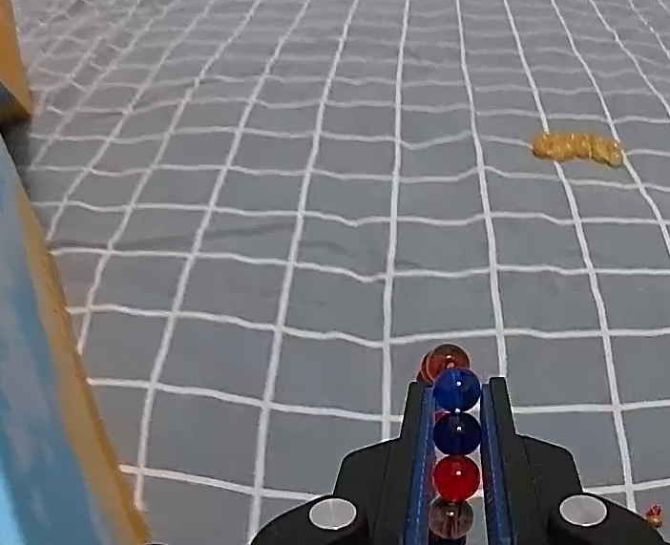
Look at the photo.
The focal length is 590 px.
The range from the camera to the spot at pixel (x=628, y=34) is 47.2 centimetres.
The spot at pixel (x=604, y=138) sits 34.4 centimetres from the camera.
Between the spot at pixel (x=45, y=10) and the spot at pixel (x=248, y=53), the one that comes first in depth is the spot at pixel (x=248, y=53).
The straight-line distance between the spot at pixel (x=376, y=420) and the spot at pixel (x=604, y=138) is 24.3 centimetres.
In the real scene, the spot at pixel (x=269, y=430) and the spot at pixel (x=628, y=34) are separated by 48.1 centimetres, point to point.
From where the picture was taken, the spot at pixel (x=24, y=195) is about 26.8 centimetres away.
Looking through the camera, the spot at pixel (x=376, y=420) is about 23.3 centimetres away.
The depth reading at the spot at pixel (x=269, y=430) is 23.0 centimetres.
